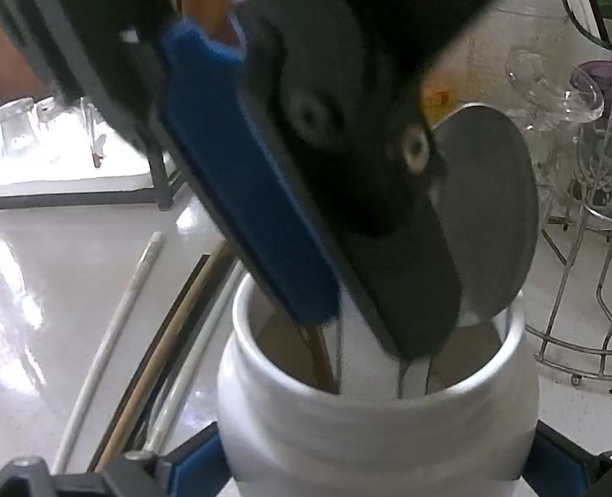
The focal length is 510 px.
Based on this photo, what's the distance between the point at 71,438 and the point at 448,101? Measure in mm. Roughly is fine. Just about 369 mm.
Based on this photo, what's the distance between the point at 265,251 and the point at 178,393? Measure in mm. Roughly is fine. Just about 192 mm.
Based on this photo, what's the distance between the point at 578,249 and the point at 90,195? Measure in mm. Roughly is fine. Just about 405 mm.
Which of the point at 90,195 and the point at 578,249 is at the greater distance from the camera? The point at 90,195 is more distant.
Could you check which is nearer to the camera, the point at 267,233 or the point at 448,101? The point at 267,233 is closer.
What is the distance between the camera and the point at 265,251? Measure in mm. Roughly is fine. Depth: 88 mm.
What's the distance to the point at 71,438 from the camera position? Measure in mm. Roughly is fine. The camera is 233 mm from the point at 71,438.
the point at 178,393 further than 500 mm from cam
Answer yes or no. no
